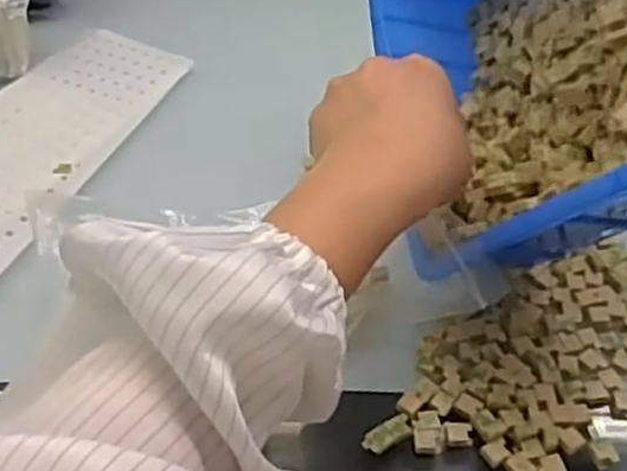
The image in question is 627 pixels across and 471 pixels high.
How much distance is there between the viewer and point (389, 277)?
0.500 metres

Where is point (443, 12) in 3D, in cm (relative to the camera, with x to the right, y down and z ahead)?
(8.1, -14.2, 53.9)

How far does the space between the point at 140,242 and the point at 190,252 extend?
17 millimetres

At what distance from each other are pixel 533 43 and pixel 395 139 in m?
0.197

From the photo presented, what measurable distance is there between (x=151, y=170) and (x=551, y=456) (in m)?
0.293

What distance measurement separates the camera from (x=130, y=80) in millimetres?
635

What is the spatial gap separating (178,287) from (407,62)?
19.7 centimetres

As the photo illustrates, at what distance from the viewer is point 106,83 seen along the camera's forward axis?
0.630 metres

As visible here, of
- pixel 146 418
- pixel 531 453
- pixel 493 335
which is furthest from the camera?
pixel 493 335

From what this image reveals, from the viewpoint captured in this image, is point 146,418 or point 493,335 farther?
point 493,335

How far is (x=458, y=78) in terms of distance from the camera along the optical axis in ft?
1.779

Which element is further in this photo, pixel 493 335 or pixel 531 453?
pixel 493 335

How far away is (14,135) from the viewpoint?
58.5 cm

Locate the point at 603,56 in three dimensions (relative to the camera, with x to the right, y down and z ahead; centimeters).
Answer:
(14.7, -9.2, 44.3)

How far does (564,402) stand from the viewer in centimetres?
45.3

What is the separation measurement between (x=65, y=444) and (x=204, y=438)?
0.140ft

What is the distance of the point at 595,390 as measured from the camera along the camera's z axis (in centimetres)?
45.9

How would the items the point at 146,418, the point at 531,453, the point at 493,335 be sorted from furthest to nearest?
the point at 493,335 → the point at 531,453 → the point at 146,418

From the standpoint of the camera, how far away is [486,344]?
18.74 inches

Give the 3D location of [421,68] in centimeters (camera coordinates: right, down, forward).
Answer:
(4.9, -7.7, 39.1)

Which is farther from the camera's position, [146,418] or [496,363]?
[496,363]

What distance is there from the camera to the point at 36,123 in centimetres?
59.3

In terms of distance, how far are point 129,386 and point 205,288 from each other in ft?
0.114
